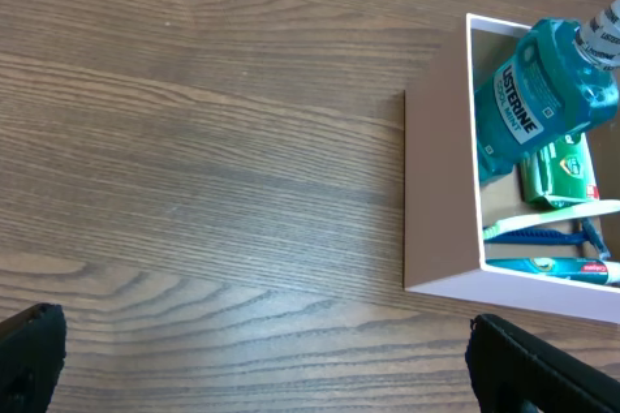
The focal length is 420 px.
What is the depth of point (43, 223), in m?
0.313
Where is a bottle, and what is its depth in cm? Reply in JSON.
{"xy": [547, 98], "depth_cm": 26.9}
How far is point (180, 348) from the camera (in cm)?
29.5
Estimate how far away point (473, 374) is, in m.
0.093
